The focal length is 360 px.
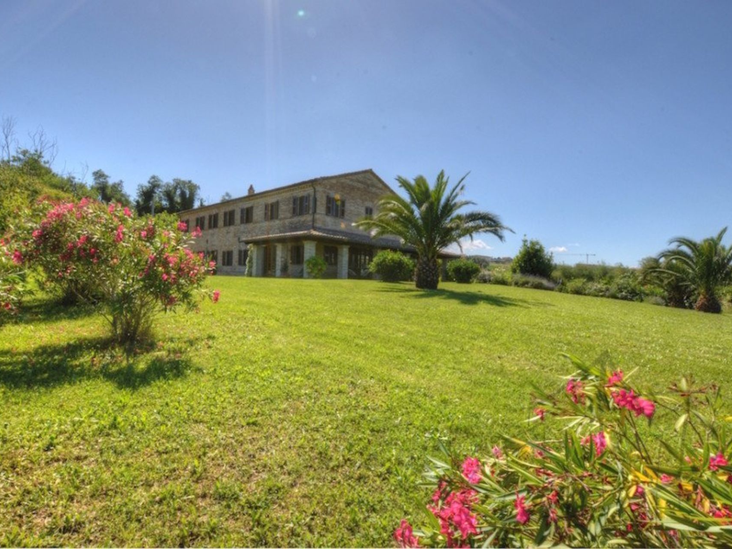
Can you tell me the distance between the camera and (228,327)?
7326mm

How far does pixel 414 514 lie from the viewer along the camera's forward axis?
2.78 meters

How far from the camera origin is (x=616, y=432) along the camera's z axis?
1630 mm

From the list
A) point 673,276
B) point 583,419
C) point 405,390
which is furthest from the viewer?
point 673,276

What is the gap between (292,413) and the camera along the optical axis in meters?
3.96

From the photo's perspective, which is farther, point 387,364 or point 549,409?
point 387,364

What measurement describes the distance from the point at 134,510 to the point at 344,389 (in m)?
2.53

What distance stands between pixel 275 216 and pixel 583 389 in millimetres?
28989

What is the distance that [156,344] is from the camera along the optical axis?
6033 mm

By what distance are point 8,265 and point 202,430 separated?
6482mm

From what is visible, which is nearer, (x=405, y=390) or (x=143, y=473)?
(x=143, y=473)

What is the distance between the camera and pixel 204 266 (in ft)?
20.9

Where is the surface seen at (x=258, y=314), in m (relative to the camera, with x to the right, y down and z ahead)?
(-2.65, 0.98, 8.74)

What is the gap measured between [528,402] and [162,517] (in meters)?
4.20

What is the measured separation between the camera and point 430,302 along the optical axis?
12676 millimetres

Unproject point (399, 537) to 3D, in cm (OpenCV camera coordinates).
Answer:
(14, 110, 152)

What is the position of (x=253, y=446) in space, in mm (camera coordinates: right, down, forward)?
(-1057, 1616, 3354)

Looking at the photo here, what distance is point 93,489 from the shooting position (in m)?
2.71

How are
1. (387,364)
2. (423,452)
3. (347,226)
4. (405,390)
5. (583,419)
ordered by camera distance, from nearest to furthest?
(583,419), (423,452), (405,390), (387,364), (347,226)

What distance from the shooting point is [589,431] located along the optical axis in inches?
67.6

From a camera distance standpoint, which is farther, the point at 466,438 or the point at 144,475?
the point at 466,438

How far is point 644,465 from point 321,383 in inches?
150

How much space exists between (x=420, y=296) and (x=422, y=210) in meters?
5.06
